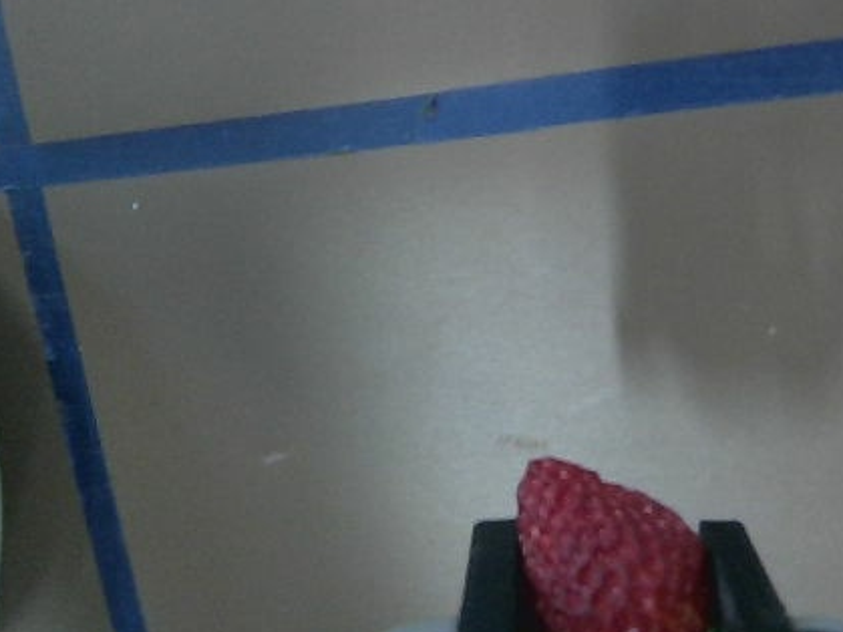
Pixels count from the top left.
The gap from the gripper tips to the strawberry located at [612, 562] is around 3 cm.
